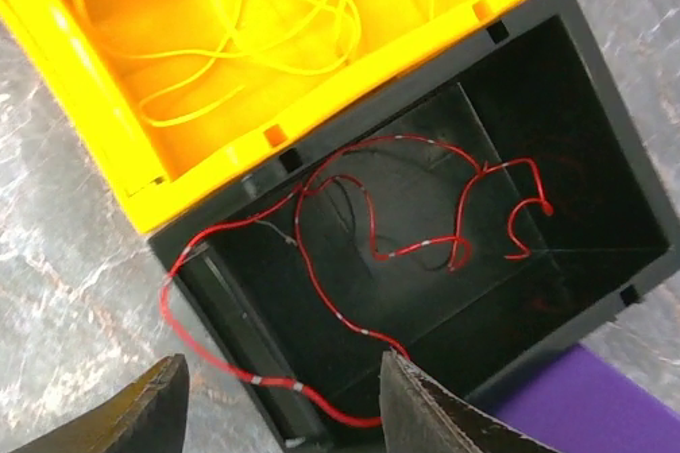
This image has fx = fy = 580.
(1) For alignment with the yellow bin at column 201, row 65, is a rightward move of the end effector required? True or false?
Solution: False
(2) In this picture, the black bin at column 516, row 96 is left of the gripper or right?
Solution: Confirmed: right.
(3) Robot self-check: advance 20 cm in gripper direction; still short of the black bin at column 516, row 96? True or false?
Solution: False
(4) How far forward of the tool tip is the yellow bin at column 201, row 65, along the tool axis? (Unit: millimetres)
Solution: 166 mm ahead.
